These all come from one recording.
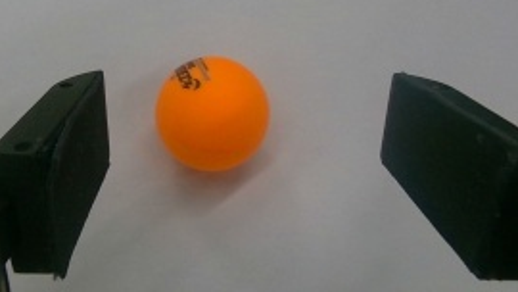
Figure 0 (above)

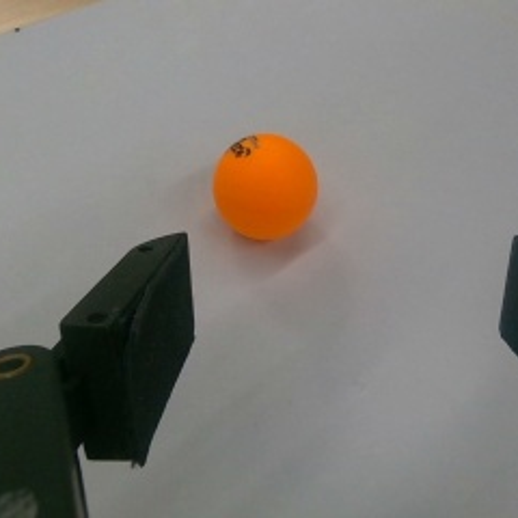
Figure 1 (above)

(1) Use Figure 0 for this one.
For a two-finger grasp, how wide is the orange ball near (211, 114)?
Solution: Something like 0.038 m.
